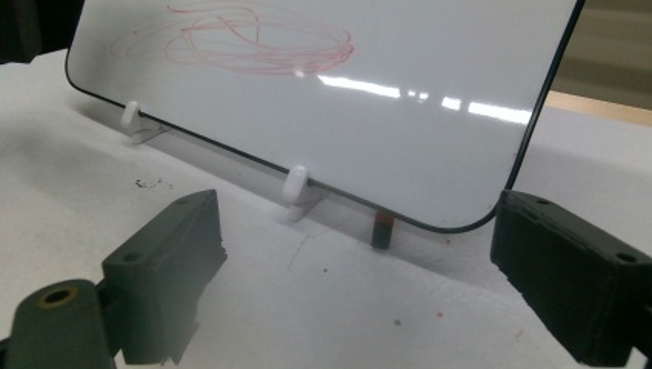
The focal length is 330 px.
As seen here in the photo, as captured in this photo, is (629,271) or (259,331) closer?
(629,271)

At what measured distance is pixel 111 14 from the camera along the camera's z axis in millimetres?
297

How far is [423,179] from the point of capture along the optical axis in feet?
0.579

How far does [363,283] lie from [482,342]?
2.40 inches

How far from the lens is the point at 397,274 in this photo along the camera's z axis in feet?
0.597

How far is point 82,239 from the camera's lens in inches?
7.95

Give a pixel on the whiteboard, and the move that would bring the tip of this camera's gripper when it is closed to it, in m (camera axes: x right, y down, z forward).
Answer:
[399, 131], offset (0.032, -0.038, 0.071)

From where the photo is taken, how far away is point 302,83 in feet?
0.690

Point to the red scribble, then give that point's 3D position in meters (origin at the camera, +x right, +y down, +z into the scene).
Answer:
(254, 39), at (-0.048, -0.100, 0.228)

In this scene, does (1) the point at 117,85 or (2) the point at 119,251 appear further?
(1) the point at 117,85

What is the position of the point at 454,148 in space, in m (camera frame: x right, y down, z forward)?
(0.067, -0.019, 0.172)

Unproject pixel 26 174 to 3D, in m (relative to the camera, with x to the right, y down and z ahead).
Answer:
(-0.227, -0.008, 0.252)

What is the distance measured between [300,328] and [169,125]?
18.4cm

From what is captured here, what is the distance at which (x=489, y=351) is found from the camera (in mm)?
151

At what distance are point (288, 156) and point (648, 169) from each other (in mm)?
276

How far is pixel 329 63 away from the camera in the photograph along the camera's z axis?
0.204 m

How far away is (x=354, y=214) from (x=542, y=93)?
0.121m

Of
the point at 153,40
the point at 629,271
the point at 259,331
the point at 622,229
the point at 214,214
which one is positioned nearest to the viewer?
the point at 629,271

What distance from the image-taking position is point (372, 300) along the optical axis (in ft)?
0.558
